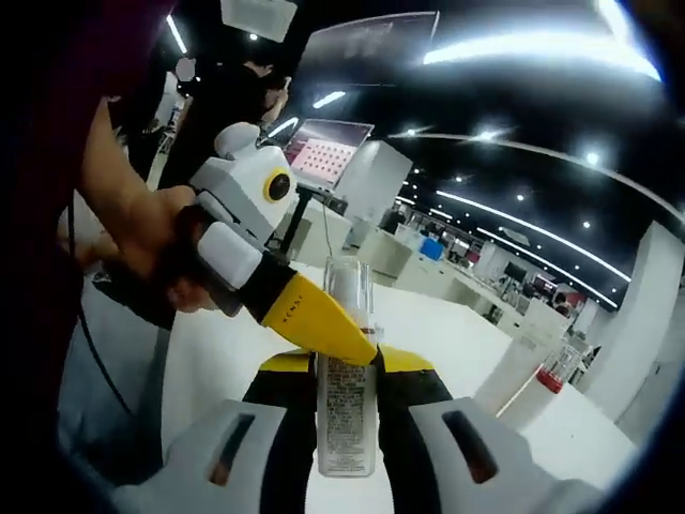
Give me the range from the camera to the surface at (373, 229). Use feet. 12.8
Say whether the surface at (393, 260) sits closer to the lens than the surface at (217, 163) does. Write 1 for yes and 0 for no. 0
Give me the direct distance from the surface at (508, 182) to the surface at (373, 229). Use feet. 9.2
nearer the camera? the surface at (533, 332) or the surface at (395, 222) surface at (533, 332)
How long would a straight line from the surface at (393, 260) to the surface at (217, 163) be? Use feet. 12.3
How far back from the lens is the surface at (508, 182)? Use feet. 10.9
What is the depth value of the surface at (407, 119)? Use feet. 11.3
